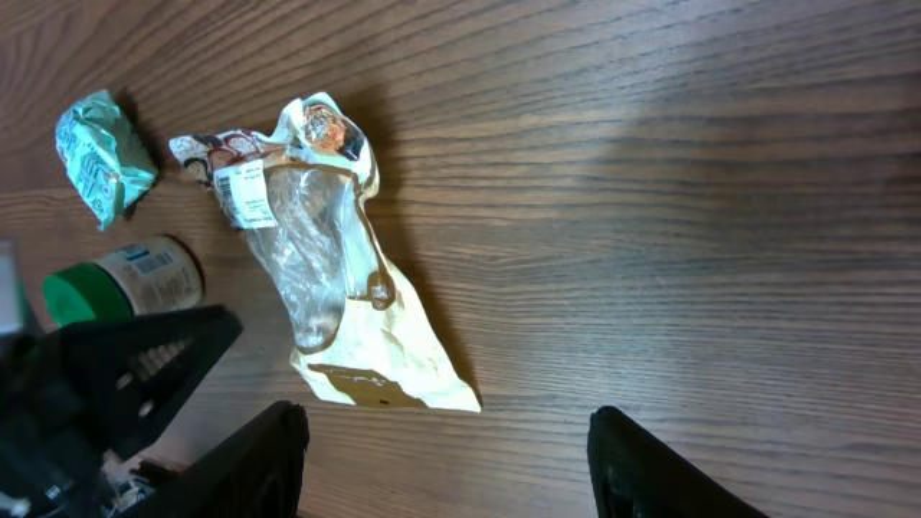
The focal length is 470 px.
Operator: The packet at (292, 180) within 0.1 metres of the fingers' ends?
Robot: no
